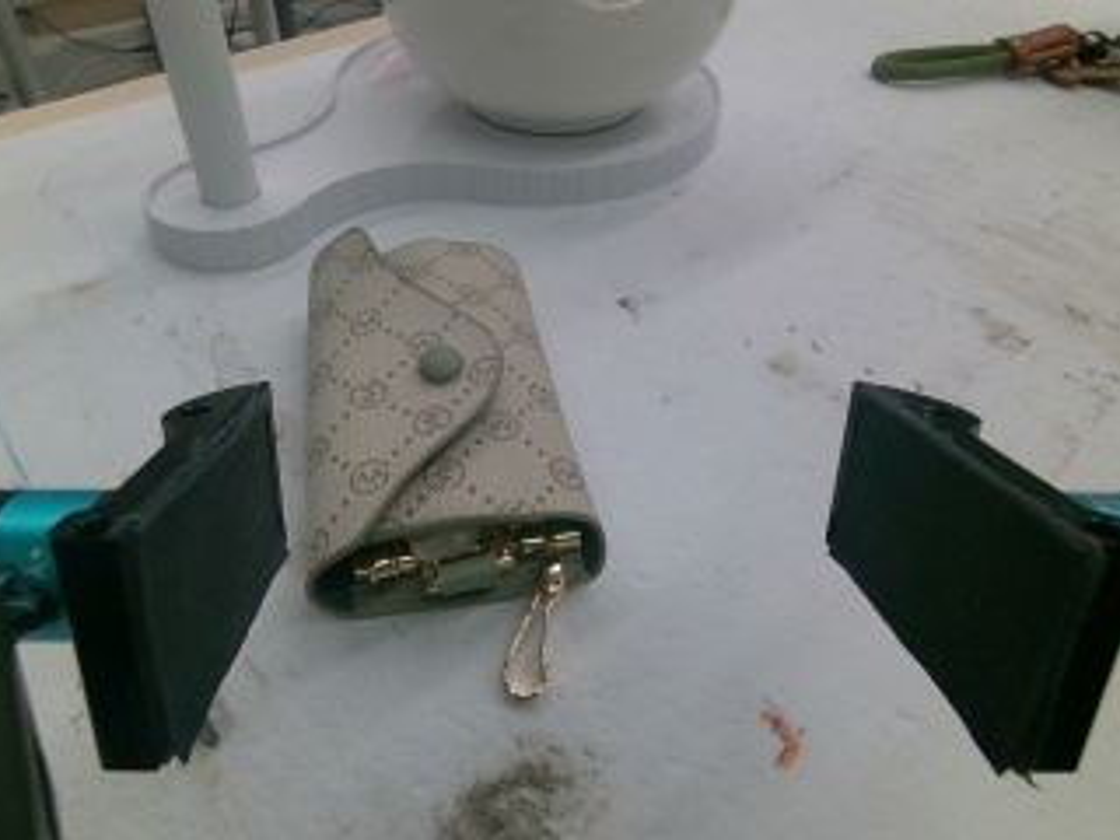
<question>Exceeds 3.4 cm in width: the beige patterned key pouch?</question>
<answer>yes</answer>
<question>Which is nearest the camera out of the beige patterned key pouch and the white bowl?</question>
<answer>Pretty sure it's the beige patterned key pouch.</answer>
